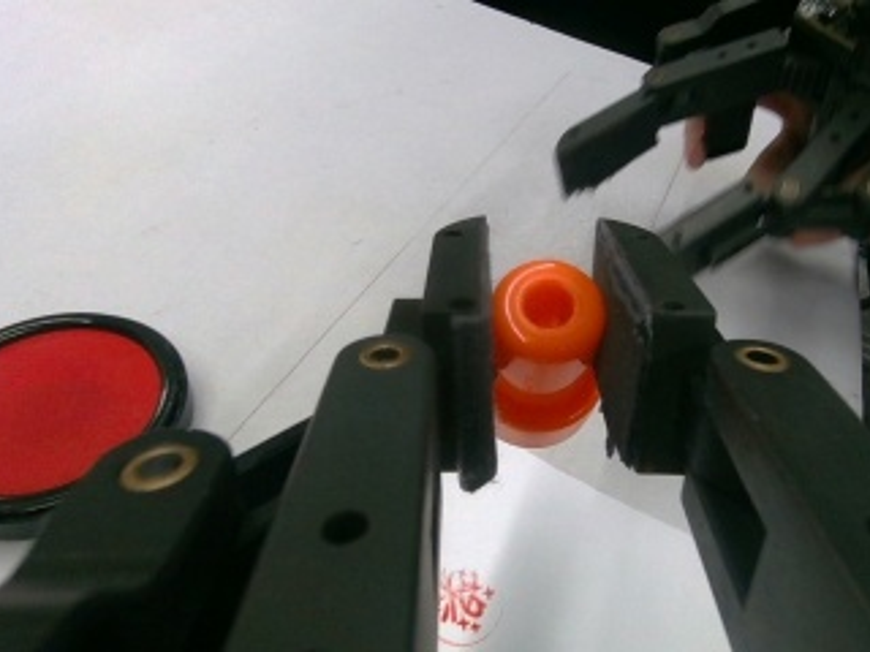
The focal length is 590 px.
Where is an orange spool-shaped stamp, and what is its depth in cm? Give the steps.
Location: (545, 297)
Edges: (549, 262), (549, 444)
Size in the image = 444 - 262 = 182 px
Real size: about 3.3 cm
Depth = focal length * real size / size in the image = 590 * 3.3 / 182 = 10.7 cm
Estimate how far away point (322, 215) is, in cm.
25.6
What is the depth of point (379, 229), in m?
0.257
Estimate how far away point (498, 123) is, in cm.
33.7
